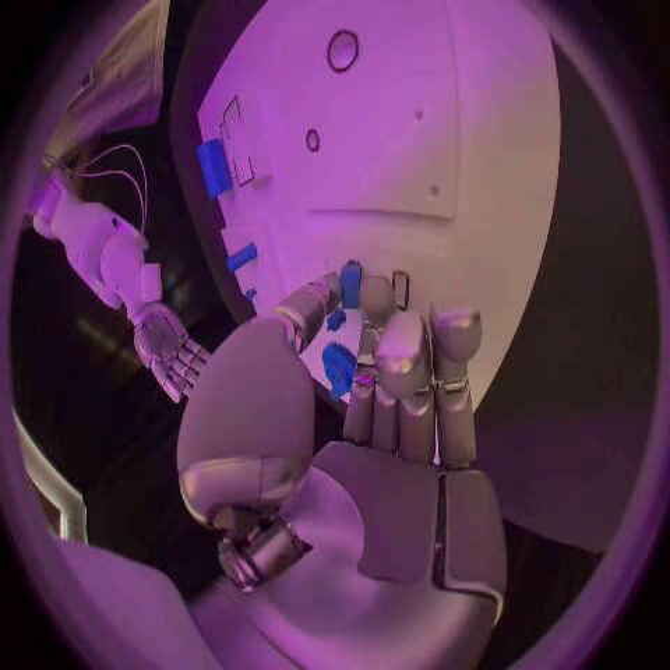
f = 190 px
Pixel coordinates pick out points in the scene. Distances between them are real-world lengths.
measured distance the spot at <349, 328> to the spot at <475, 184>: 0.15 meters
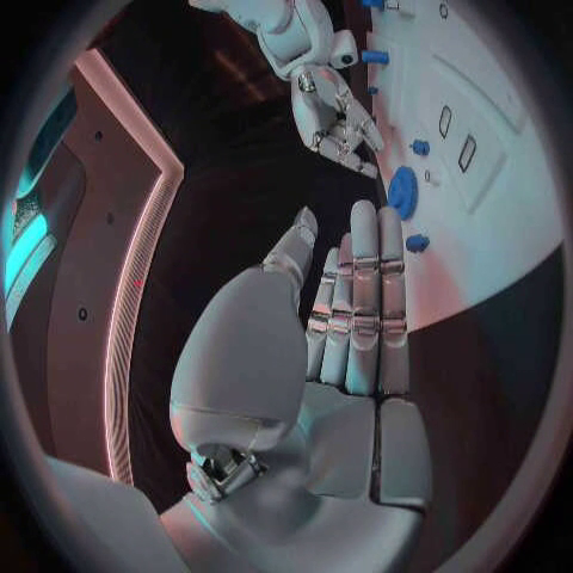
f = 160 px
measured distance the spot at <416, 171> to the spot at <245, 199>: 0.97 meters
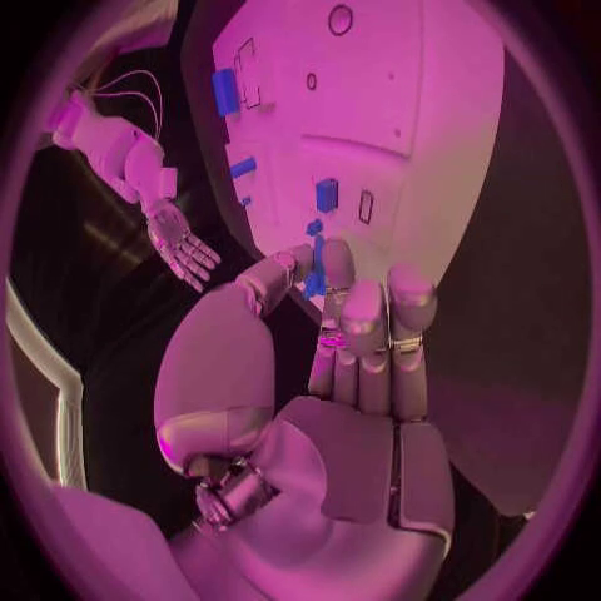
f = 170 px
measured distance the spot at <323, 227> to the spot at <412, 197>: 0.11 meters
